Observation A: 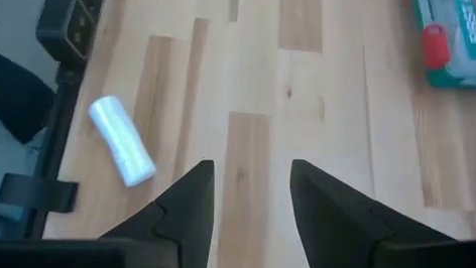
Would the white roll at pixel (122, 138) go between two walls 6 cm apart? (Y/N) Y
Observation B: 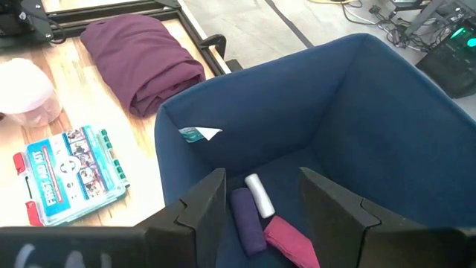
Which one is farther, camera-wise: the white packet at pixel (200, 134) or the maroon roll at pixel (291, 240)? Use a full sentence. In this photo, of the white packet at pixel (200, 134) and the maroon roll at pixel (291, 240), the more distant one is the maroon roll.
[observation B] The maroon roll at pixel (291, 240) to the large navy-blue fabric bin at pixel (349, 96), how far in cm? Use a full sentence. Measured point to point, the maroon roll at pixel (291, 240) and the large navy-blue fabric bin at pixel (349, 96) are 24.1 cm apart.
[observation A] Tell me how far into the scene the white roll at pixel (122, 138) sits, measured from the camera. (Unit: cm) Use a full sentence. The estimated depth of the white roll at pixel (122, 138) from the camera is 26.9 cm.
